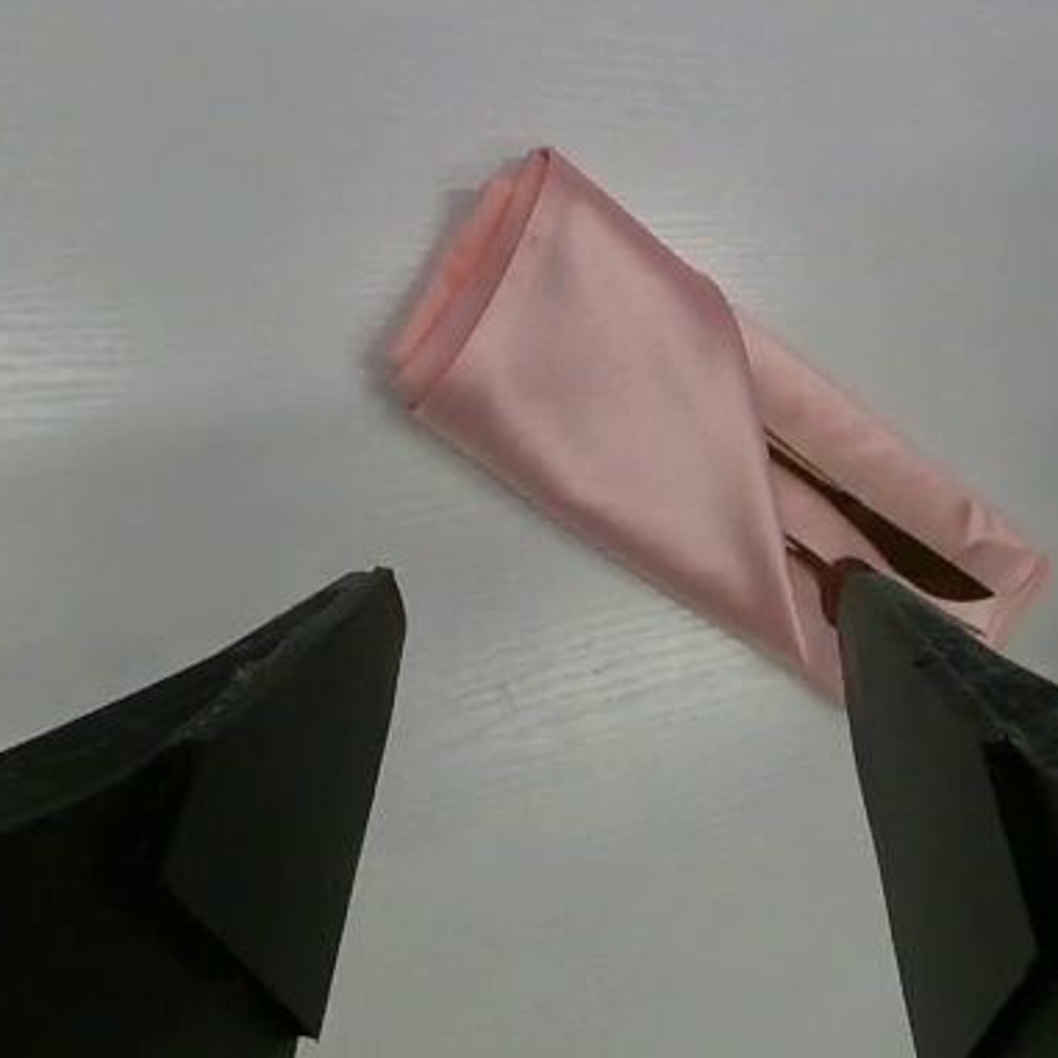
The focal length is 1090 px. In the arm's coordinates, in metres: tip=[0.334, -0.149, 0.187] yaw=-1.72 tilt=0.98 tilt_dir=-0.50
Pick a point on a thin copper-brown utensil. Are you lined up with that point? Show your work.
Thin copper-brown utensil: at (903, 548)
Going straight down, the gripper lands at: (356, 535)
Gap right in the picture ≈ 0.192 m
Gap up in the picture ≈ -0.010 m
Picture right, in the arm's axes = (cos(yaw), sin(yaw)) = (cos(-1.72), sin(-1.72)) = (-0.149, -0.989)
Picture up, in the arm's axes = (-sin(yaw), cos(yaw)) = (0.989, -0.149)
Move = gap right × picture right + gap up × picture up = 0.192 × (-0.149, -0.989) + (-0.010) × (0.989, -0.149) = (-0.038, -0.188) m
New position = tip + move = (0.334, -0.149) + (-0.038, -0.188) = (0.296, -0.337) m
Distance to move = √((-0.038)² + (-0.188)²) = 0.192 m
Lined up (within 0.02 m)? 0.192 ≥ 0.02, so no
